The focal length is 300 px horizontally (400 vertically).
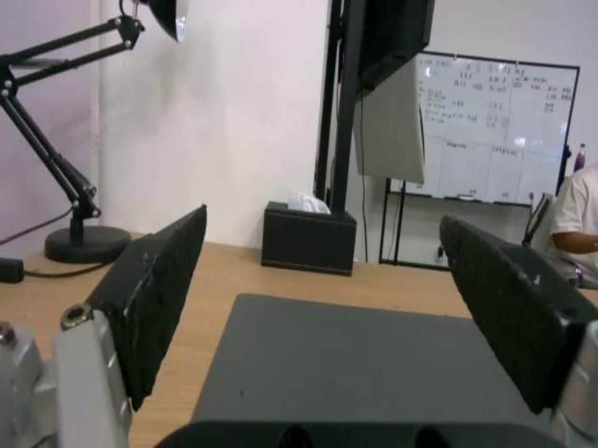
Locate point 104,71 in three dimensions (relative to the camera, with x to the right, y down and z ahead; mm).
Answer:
(-462, -271, 714)

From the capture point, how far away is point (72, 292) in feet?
1.45

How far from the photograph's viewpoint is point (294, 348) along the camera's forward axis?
388 mm

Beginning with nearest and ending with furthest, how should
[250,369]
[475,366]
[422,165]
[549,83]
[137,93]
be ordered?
[250,369], [475,366], [137,93], [422,165], [549,83]

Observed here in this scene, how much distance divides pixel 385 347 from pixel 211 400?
239 mm

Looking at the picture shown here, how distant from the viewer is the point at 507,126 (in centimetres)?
269.5

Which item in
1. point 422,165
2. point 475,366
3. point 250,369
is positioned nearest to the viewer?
point 250,369

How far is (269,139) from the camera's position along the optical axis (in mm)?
743

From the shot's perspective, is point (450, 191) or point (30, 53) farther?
point (450, 191)

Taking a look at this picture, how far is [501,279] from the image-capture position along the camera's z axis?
0.09 m

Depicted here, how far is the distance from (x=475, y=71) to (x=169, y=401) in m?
3.09

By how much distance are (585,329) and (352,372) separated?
30.5 centimetres

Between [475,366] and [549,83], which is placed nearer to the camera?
[475,366]

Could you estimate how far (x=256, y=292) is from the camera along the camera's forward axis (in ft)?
1.74

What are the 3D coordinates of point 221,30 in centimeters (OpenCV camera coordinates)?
(-18.1, -34.1, 71.1)

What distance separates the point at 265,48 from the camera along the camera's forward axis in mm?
718

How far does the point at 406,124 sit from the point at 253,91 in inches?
47.03

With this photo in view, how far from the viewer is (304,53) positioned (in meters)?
0.72

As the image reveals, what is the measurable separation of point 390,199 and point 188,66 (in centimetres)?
252.0

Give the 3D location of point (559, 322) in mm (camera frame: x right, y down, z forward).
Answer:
(65, 19, 75)

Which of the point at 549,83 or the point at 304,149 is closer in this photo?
the point at 304,149

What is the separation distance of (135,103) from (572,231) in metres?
2.21

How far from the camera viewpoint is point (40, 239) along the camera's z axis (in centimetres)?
72.0
